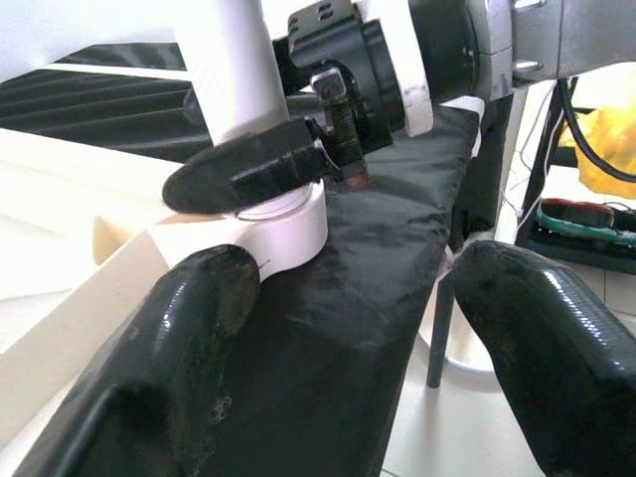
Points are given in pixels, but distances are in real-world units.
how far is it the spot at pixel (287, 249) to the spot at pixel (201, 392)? about 14.7 centimeters
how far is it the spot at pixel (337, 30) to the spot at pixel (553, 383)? about 12.6 centimeters
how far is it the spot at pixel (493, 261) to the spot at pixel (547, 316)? about 1.9 centimeters
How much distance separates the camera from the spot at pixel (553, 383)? about 6.5 centimeters
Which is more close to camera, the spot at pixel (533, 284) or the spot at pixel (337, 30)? the spot at pixel (533, 284)
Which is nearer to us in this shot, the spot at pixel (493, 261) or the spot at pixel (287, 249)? the spot at pixel (493, 261)
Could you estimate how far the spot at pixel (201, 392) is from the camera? about 6.7 centimeters
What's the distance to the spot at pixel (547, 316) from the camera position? about 6.7 centimeters
